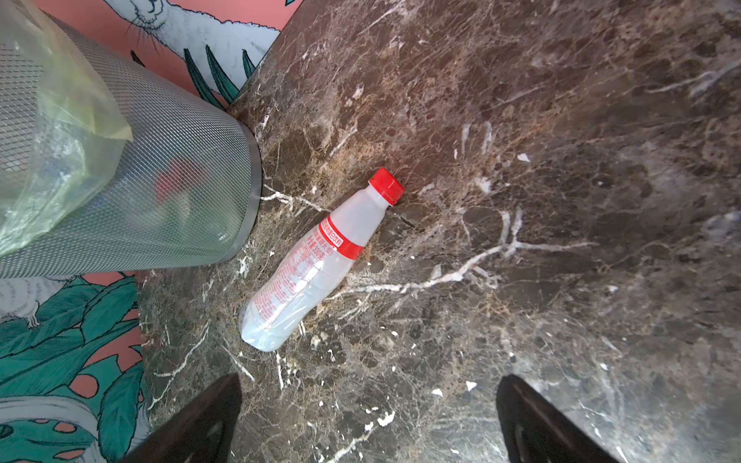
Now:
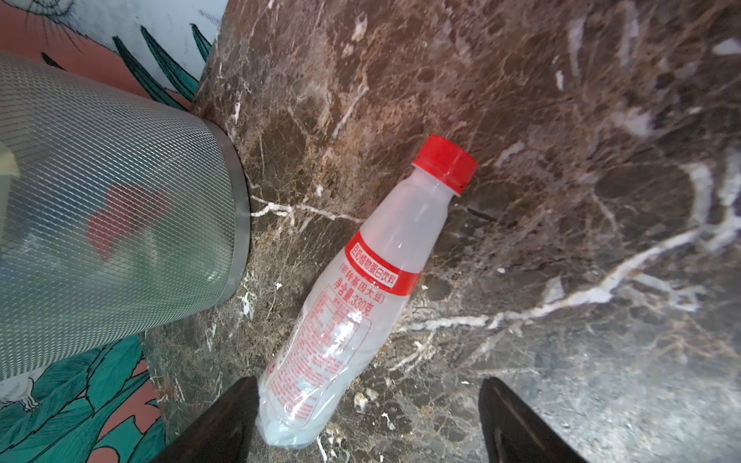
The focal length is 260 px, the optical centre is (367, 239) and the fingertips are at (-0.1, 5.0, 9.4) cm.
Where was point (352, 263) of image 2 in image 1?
[321, 231]
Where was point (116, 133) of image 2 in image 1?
[184, 123]
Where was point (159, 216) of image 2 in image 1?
[198, 184]
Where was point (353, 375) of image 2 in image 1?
[311, 307]
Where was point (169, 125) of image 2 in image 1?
[216, 123]
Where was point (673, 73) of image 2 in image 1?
[501, 163]
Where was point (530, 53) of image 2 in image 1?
[444, 135]
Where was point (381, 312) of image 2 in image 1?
[334, 266]
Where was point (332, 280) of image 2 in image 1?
[307, 237]
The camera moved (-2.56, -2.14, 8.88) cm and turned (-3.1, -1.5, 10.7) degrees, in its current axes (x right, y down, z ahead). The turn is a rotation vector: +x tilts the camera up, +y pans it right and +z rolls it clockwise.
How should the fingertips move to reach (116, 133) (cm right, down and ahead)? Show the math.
Match in image 1: (184, 123)
Lens distortion: small
Corrected for the turn = (184, 123) rotated by (3.1, 1.5, -10.7) degrees = (171, 144)
Shift in x = 171 - 116 = 55 px
Pixels from centre = 171 - 367 = -196 px
Depth = (focal length × move right - pixels from centre × move ahead) / shift = (260 × (-2.56) - (-196) × 8.88) / 55 = (-665.6 - (-1740.48)) / 55 = 1074.88 / 55 = 19.5 cm
Right of the camera ≈ -18.8 cm
Down from the camera ≈ -7.5 cm
From the fingertips = (right, down, depth) - fingertips = (-18.8, -7.5, 19.5) - (-0.1, 5.0, 9.4) = (-18.7, -12.5, 10.1) cm
If I closed now, would that point be between the fingertips? no
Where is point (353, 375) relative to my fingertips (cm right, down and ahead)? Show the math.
Match in image 1: (311, 307)
Lens distortion: small
Corrected for the turn = (311, 307) rotated by (3.1, 1.5, -10.7) degrees = (331, 300)
Shift in y = 300 - 375 = -75 px
Pixels from centre = 300 - 239 = 61 px
Depth = (focal length × move down - pixels from centre × move ahead) / shift = (260 × (-2.14) - 61 × 8.88) / (-75) = (-556.4 - 541.68) / (-75) = -1098.08 / (-75) = 14.6 cm
Right of the camera ≈ -0.8 cm
Down from the camera ≈ 7.2 cm
From the fingertips = (right, down, depth) - fingertips = (-0.8, 7.2, 14.6) - (-0.1, 5.0, 9.4) = (-0.7, 2.2, 5.2) cm
If I closed now, would that point be between the fingertips? no
